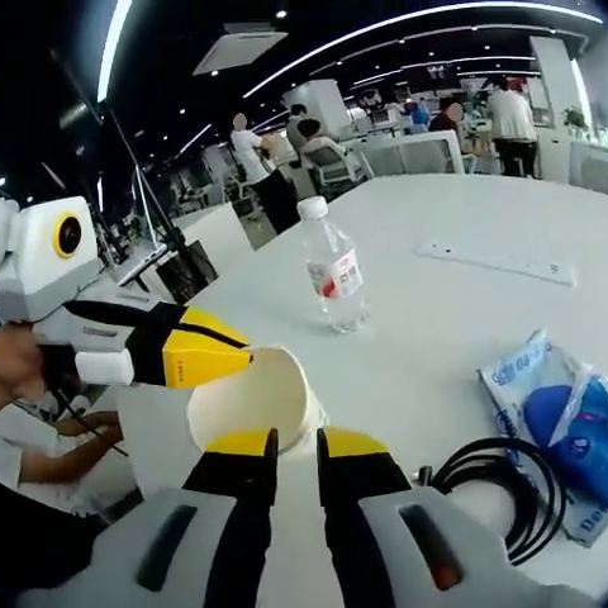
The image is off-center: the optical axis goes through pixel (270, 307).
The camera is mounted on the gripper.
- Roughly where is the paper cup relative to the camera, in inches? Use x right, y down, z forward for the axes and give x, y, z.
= [-1.6, 2.2, 5.8]
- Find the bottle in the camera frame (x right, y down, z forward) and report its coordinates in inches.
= [2.1, -1.6, 12.2]
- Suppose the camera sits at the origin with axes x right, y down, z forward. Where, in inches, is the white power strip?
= [15.0, -2.9, 12.8]
